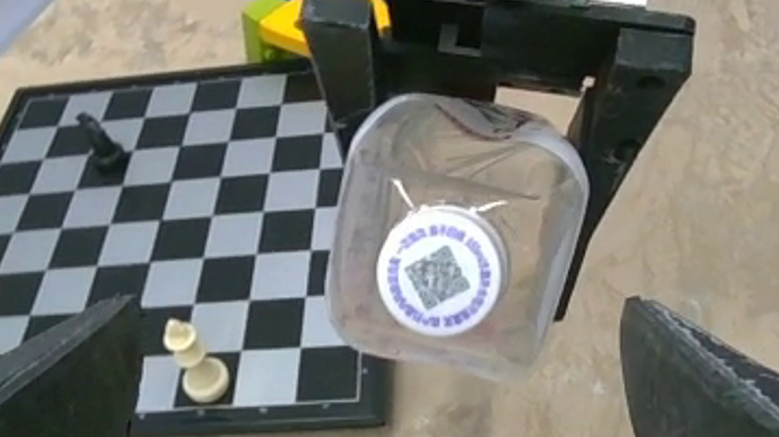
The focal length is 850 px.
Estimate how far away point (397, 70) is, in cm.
26.6
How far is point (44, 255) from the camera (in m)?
0.57
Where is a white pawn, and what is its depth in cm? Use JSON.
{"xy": [205, 372], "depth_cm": 46.9}
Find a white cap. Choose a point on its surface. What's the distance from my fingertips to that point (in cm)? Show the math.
Where the fingertips would meet: pixel (378, 323), depth ≈ 14.8 cm
White cap: pixel (442, 261), depth ≈ 19.7 cm
Ahead = object depth - fingertip depth = 19.7 - 14.8 = 4.9 cm
Right of the fingertips ≈ 1.2 cm
Down from the fingertips ≈ -0.6 cm
Straight-line distance = √(ahead² + right² + down²) = √(4.9² + 1.2² + (-0.6)²) = 5.1 cm
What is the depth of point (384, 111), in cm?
24.7
